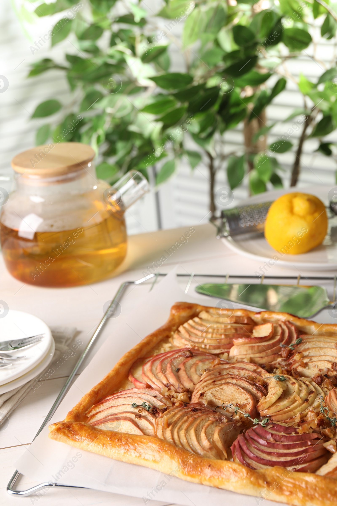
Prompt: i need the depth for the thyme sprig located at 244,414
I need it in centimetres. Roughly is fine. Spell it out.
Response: Fifty-nine centimetres

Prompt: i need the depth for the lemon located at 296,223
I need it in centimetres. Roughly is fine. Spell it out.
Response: Eighty-five centimetres

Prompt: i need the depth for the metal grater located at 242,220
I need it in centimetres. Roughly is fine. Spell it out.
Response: Ninety-one centimetres

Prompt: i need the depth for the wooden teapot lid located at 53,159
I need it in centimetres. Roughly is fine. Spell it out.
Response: Seventy-nine centimetres

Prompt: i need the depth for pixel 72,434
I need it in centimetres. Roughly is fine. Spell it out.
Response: Fifty-nine centimetres

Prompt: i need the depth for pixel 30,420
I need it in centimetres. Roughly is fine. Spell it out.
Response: Sixty-five centimetres

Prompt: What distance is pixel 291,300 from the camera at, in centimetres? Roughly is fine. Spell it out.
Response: Seventy-seven centimetres

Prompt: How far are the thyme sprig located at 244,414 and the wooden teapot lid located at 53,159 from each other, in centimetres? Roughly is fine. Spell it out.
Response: Thirty-five centimetres

